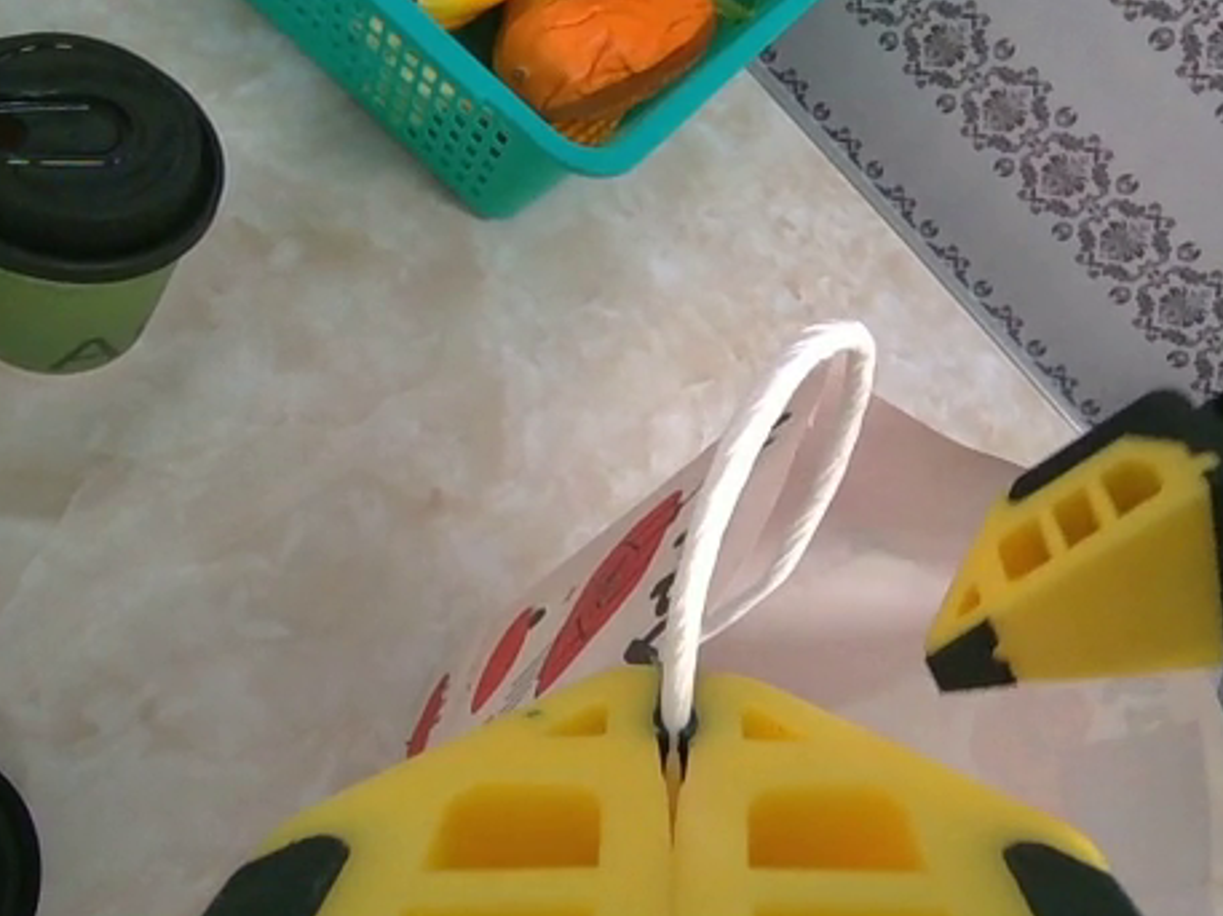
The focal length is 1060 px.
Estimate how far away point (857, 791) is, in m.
0.072
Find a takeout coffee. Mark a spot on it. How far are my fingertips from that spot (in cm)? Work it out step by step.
Where the fingertips would meet: at (676, 728), depth ≈ 9.4 cm
Takeout coffee: at (60, 207), depth ≈ 30.4 cm
Ahead = object depth − fingertip depth = 30.4 − 9.4 = 21.0 cm
Right of the fingertips ≈ -17.7 cm
Down from the fingertips ≈ -7.4 cm
Total distance = √(ahead² + right² + down²) = √(21.0² + (-17.7)² + (-7.4)²) = 28.4 cm
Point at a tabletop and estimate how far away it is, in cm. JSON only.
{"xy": [365, 443], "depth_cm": 44.9}
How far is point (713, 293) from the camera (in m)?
0.594
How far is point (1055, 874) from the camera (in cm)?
6.1
